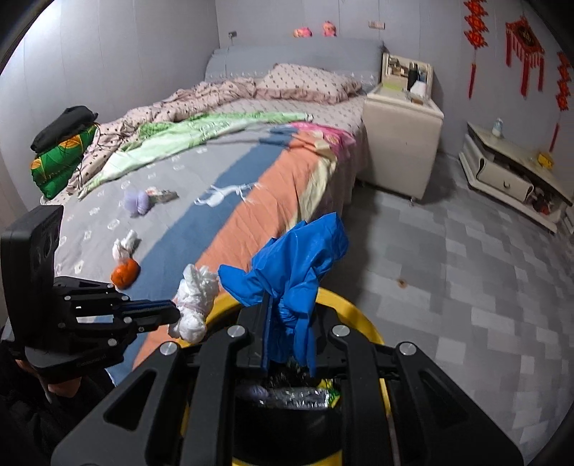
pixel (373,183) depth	1.31m.
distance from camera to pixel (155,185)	0.61m.
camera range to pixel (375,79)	1.42m.
